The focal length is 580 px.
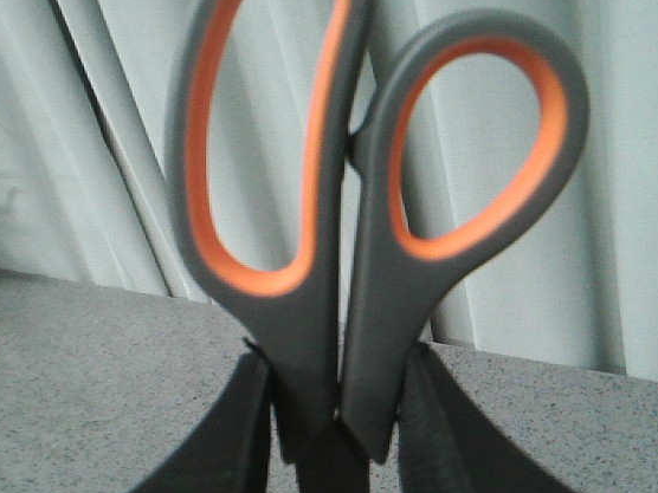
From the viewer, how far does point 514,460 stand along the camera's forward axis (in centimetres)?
7.5

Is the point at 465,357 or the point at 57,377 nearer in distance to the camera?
the point at 465,357

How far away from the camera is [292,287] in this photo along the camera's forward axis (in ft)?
0.403

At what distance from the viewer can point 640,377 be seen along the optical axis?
0.445m

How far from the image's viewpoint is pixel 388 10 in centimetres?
42.7

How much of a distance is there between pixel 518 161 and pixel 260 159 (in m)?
0.262

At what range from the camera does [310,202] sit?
12.0 cm

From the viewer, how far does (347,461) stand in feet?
0.427

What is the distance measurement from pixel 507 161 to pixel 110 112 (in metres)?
0.396

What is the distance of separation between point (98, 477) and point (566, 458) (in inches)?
13.60

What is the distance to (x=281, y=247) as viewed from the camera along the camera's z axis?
24.10 inches

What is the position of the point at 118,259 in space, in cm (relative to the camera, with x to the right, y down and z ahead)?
(-26.0, 1.6, 72.7)

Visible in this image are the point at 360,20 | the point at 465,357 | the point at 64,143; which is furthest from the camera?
the point at 64,143

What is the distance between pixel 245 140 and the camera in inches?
22.15

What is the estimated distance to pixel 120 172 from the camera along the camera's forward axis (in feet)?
2.182

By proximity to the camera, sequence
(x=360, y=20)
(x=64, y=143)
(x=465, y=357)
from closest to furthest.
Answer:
(x=360, y=20) < (x=465, y=357) < (x=64, y=143)

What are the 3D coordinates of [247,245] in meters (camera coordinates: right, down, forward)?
(-0.084, -0.001, 0.600)

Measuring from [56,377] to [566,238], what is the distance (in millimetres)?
508

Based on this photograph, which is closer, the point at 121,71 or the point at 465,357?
the point at 465,357

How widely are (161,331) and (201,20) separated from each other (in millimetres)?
569

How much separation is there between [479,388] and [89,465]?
0.318 metres

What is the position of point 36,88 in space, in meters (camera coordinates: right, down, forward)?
(-0.316, -0.171, 0.635)

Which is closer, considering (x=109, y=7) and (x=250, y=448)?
(x=250, y=448)
